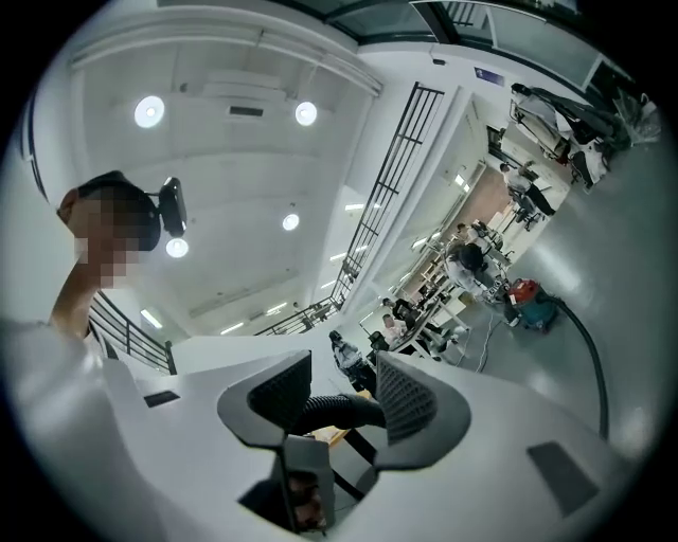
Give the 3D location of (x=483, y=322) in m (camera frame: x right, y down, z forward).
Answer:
(2.099, 0.728, 1.899)

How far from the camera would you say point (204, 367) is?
8.456 ft

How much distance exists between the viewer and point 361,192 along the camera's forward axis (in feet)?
13.962

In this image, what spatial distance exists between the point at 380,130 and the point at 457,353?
15.794 feet

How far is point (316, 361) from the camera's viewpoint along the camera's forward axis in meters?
3.808

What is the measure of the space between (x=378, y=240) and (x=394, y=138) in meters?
2.521

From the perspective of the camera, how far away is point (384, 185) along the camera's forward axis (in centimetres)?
365.0

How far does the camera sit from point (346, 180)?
446.0 cm

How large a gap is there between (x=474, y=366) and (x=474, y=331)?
0.824 meters

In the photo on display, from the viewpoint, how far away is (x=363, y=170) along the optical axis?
12.869 feet

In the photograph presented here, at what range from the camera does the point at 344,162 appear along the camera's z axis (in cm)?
410.4

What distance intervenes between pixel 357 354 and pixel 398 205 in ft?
10.344

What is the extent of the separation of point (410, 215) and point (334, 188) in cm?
258.3

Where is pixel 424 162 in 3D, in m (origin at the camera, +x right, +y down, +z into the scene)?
(1.621, -2.235, 2.642)

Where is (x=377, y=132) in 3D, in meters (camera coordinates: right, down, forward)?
(0.854, -3.512, 3.194)

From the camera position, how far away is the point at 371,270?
4.681 meters

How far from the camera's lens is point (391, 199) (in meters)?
3.679
